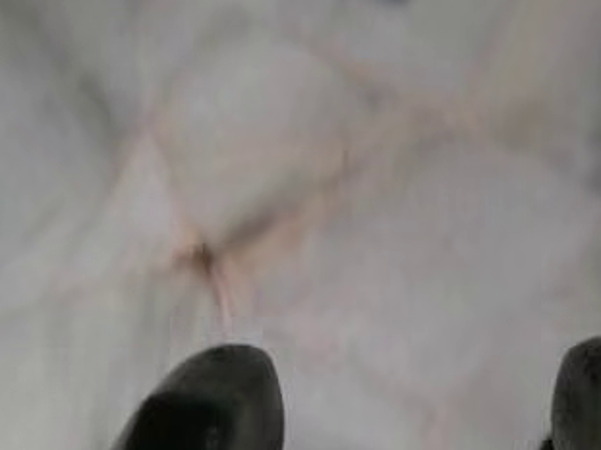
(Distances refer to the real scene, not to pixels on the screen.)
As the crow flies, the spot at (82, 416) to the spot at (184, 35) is 40.2 cm.
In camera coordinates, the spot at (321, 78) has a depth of 77.9 cm.
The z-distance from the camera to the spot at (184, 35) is 85.0 cm.
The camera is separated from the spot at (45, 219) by 84.6 cm.
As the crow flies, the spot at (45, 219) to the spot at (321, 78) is 32.4 cm.
